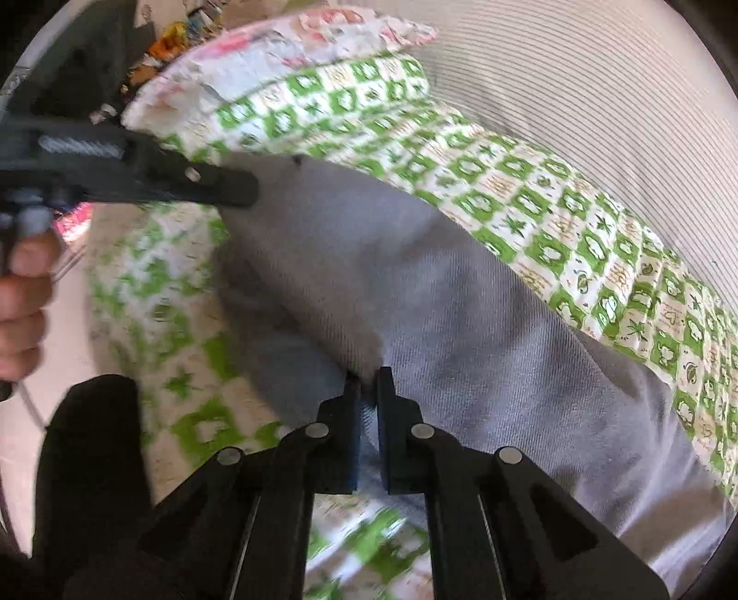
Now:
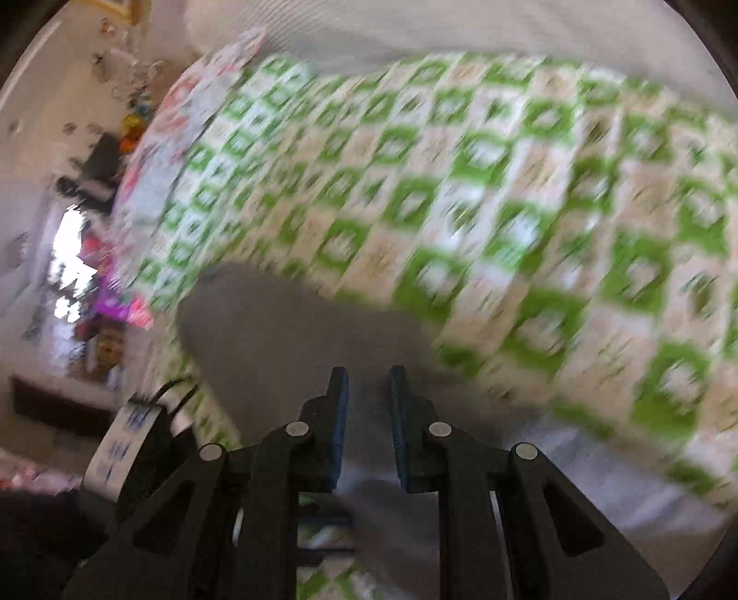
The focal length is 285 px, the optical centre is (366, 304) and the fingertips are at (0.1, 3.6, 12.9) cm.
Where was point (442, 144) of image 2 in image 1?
[570, 226]
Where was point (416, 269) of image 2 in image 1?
[558, 301]
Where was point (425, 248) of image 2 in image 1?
[564, 290]
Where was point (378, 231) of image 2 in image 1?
[526, 259]
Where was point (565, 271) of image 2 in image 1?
[634, 339]
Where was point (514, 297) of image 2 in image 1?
[607, 345]
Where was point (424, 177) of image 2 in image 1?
[559, 241]
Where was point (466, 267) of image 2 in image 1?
[582, 315]
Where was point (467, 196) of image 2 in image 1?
[585, 270]
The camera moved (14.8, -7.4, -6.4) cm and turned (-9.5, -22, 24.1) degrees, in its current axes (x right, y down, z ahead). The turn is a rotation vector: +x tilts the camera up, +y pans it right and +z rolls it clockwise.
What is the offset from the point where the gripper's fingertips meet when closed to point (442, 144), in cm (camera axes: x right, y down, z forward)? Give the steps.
Match in image 1: (570, 226)
Lens distortion: too large to triangulate
Depth: about 17.7 cm
Right of the camera: about 5.5 cm
Down from the camera: about -11.6 cm
Offset = (right, down, depth) - fingertips = (5.5, -11.6, 17.7) - (0.1, 3.6, 12.9) = (5.4, -15.2, 4.8) cm
Would closing now pinch that exact spot? no
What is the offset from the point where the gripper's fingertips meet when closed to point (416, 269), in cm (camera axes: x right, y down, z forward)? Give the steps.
Match in image 1: (558, 301)
Lens distortion: too large to triangulate
Depth: about 17.3 cm
Right of the camera = (x - centre x) * depth / focal length = (416 - 366) * 17.3 / 285 = 3.0 cm
Down from the camera = (y - centre y) * depth / focal length = (269 - 304) * 17.3 / 285 = -2.1 cm
Offset = (right, down, depth) - fingertips = (3.0, -2.1, 17.3) - (0.1, 3.6, 12.9) = (2.9, -5.7, 4.4) cm
Would closing now pinch that exact spot? no
